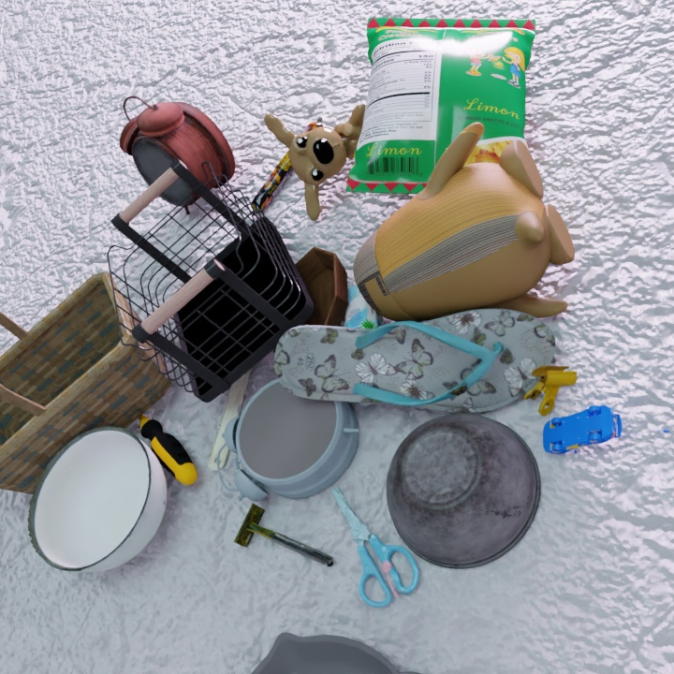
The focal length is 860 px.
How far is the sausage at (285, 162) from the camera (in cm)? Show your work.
Edge pixels: (316, 120), (255, 210)
Real size parallel to the image plane ~ 13.6 cm
Apparent size = sqrt((316 - 255)**2 + (210 - 120)**2) = 109 px
Distance from the camera = focal length * real size / apparent size = 860 * 13.6 / 109 = 107.3 cm
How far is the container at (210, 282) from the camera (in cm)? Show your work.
Edge pixels: (134, 202), (266, 356)
Real size parallel to the image plane ~ 21.9 cm
Apparent size = sqrt((266 - 134)**2 + (356 - 202)**2) = 203 px
Distance from the camera = focal length * real size / apparent size = 860 * 21.9 / 203 = 92.8 cm
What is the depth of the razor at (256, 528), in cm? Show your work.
Edge pixels: (243, 520), (333, 565)
Real size parallel to the image plane ~ 9.7 cm
Apparent size = sqrt((333 - 243)**2 + (565 - 520)**2) = 101 px
Distance from the camera = focal length * real size / apparent size = 860 * 9.7 / 101 = 82.6 cm
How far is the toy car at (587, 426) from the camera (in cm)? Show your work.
Edge pixels: (542, 439), (621, 419)
Real size parallel to the image plane ~ 7.3 cm
Apparent size = sqrt((621 - 542)**2 + (439 - 419)**2) = 81 px
Distance from the camera = focal length * real size / apparent size = 860 * 7.3 / 81 = 77.5 cm
